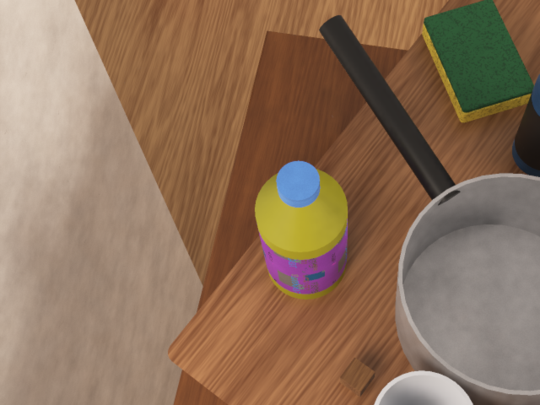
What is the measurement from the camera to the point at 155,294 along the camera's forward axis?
56.42 inches

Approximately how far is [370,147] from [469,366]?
0.214 meters

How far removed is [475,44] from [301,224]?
288 millimetres

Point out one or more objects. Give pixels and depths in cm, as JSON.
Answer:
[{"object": "cube", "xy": [357, 377], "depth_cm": 72.3}]

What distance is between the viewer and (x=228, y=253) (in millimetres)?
795

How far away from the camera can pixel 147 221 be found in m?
1.319

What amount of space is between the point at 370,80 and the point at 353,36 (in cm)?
4.0

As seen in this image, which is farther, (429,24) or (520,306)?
(429,24)

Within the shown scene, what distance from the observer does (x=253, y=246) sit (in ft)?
2.609

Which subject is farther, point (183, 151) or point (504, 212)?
point (183, 151)

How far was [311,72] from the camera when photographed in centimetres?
86.1

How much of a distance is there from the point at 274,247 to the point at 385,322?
5.52 inches

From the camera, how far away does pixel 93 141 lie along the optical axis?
3.432 ft

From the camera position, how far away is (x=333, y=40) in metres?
0.732

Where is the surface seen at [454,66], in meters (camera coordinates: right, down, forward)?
(0.165, -0.122, 0.822)

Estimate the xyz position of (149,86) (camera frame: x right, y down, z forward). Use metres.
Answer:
(-0.259, -0.250, 1.977)

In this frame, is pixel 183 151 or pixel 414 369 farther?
pixel 183 151

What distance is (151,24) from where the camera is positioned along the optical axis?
204.0 centimetres
